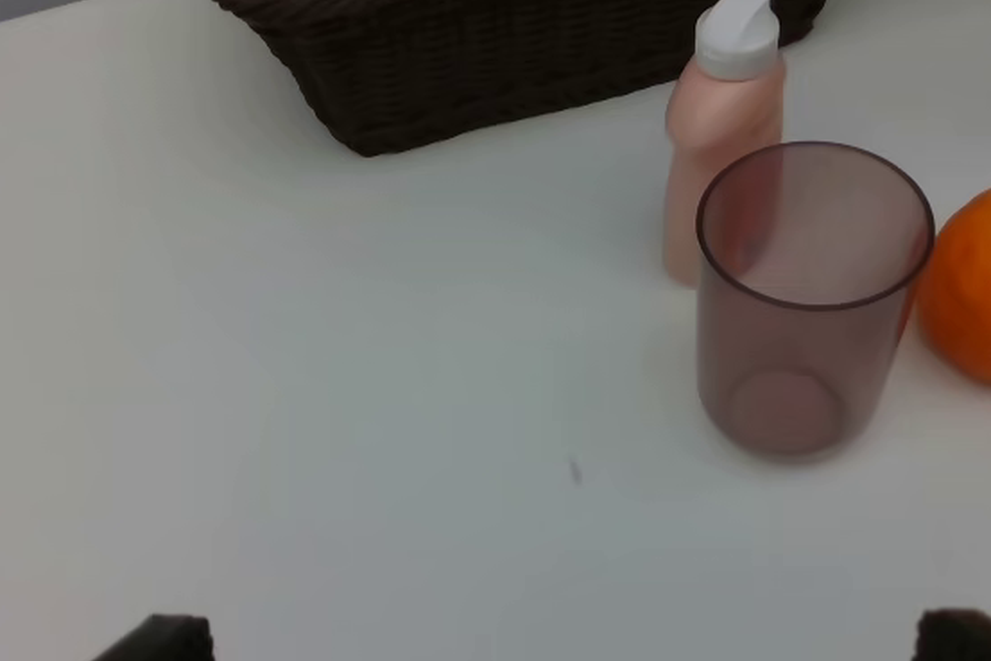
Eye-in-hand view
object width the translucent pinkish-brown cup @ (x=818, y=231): 6.5 cm.
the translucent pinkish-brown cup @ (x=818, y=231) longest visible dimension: 10.7 cm.
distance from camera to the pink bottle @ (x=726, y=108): 38.5 cm.
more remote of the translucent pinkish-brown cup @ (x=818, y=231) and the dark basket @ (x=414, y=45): The dark basket.
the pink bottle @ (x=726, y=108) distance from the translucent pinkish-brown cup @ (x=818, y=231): 5.4 cm.
